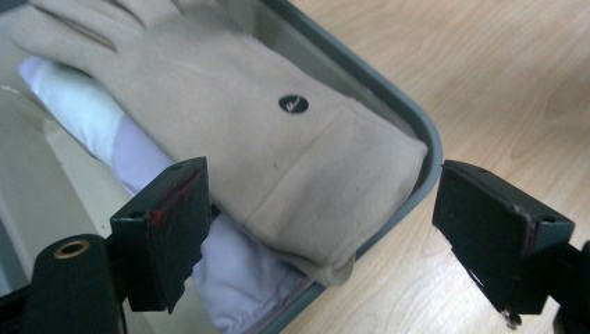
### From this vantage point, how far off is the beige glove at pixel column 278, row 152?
13.5 centimetres

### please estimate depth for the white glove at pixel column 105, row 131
16.1 centimetres

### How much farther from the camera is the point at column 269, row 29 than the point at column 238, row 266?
7.3 centimetres

